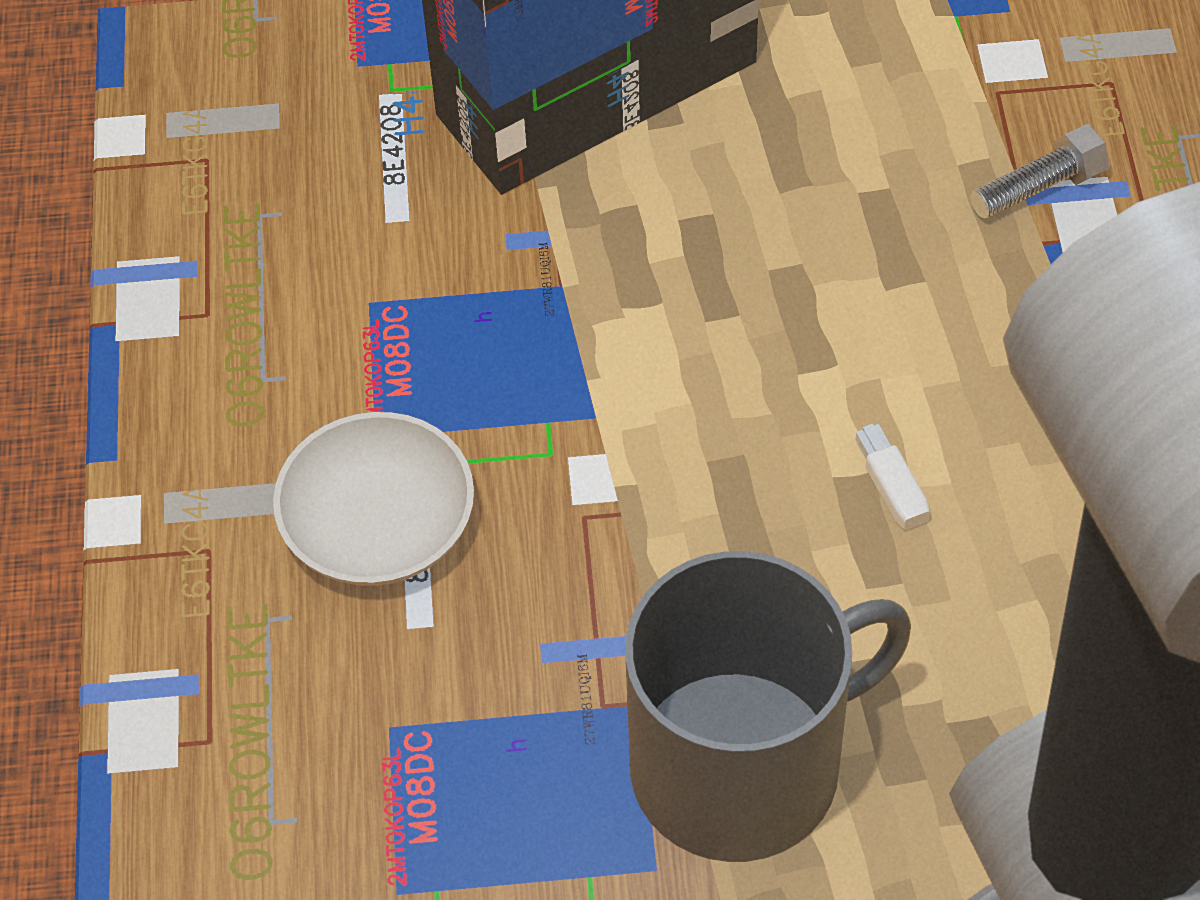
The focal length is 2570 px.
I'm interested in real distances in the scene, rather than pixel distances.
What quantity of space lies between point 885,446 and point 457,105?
282 millimetres

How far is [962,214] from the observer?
1.288 meters

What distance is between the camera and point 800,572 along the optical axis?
1055 mm

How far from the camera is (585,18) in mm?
1235

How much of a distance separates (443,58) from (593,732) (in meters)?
0.355

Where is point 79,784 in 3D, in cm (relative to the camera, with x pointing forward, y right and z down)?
(113.1, -22.9, 14.7)

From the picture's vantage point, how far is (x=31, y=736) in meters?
1.822

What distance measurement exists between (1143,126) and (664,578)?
423 millimetres

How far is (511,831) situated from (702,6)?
1.414 ft

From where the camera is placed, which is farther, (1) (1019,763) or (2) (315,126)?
(2) (315,126)

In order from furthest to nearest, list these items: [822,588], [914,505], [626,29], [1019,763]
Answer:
[626,29] → [914,505] → [822,588] → [1019,763]

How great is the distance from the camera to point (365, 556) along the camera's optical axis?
1185 mm

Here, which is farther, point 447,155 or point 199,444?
point 447,155

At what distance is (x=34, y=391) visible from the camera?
1983mm

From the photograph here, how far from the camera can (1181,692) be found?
2.412 ft

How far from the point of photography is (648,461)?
1.213 meters

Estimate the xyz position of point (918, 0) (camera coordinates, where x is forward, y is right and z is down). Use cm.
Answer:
(136.7, 16.9, -23.9)
